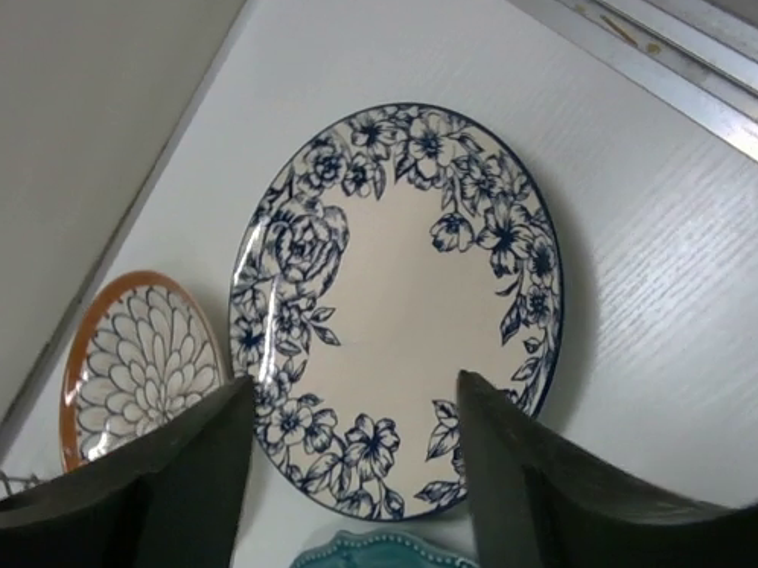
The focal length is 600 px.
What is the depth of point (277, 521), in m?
0.370
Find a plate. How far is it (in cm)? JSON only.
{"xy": [399, 261], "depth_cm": 33.1}
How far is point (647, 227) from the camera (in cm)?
26.0
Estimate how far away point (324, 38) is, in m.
0.389
